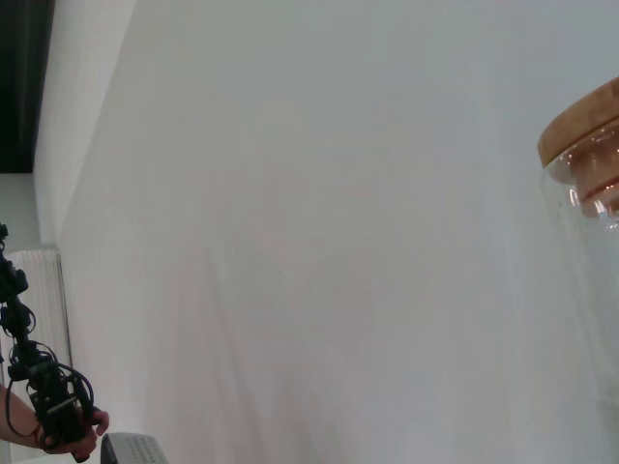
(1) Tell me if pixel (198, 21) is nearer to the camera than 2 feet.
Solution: No
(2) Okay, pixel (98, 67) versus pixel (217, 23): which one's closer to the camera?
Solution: Pixel (217, 23) sits closer.
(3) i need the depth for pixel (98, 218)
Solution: That's 5.9 feet.
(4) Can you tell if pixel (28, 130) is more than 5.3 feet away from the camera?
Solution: Yes
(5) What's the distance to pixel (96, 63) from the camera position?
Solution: 5.8 feet from the camera.
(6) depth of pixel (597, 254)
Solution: About 1.2 feet from the camera.
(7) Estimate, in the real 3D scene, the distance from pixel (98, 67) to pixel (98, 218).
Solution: 1.5 feet or so.
